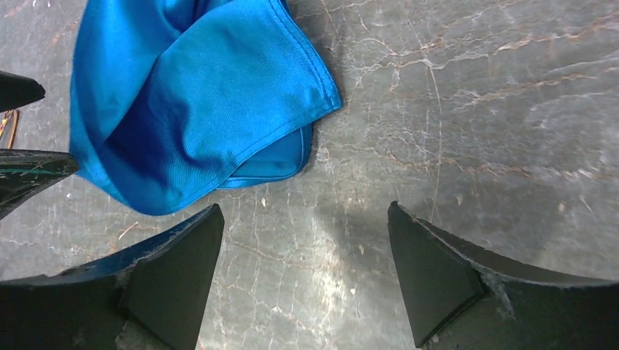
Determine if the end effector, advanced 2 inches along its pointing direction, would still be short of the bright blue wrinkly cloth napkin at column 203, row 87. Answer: Yes
